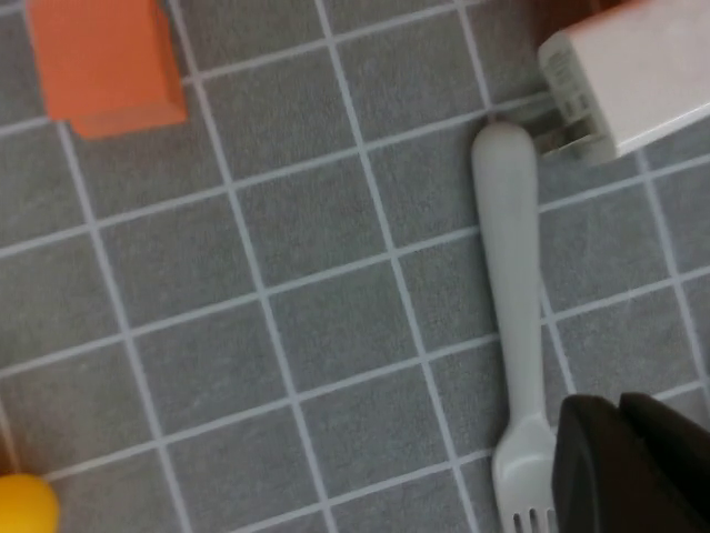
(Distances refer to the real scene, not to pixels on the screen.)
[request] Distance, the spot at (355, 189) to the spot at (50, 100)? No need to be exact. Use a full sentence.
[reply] Between the spot at (355, 189) and the spot at (50, 100), the distance is 101 mm.
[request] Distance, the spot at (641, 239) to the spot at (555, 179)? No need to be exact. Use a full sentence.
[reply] Between the spot at (641, 239) and the spot at (555, 179), the distance is 39 mm.
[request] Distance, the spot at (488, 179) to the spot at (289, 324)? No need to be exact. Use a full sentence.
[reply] Between the spot at (488, 179) and the spot at (289, 324), the distance is 89 mm.
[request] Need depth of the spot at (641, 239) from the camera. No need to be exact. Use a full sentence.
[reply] The photo places the spot at (641, 239) at a depth of 249 mm.
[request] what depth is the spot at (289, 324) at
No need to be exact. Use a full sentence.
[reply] The camera's distance to the spot at (289, 324) comes out to 241 mm.
